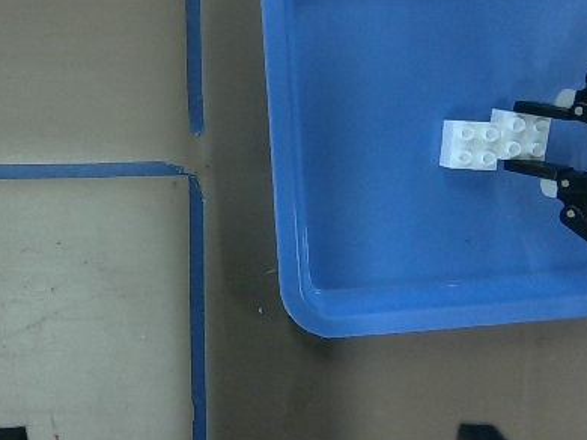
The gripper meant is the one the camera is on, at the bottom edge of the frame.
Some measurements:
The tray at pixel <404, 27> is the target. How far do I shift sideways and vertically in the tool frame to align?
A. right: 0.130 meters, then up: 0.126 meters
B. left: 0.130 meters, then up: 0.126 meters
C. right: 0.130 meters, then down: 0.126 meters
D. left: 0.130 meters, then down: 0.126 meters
A
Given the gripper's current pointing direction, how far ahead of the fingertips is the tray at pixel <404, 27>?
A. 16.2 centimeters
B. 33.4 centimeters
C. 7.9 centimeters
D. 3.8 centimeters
B
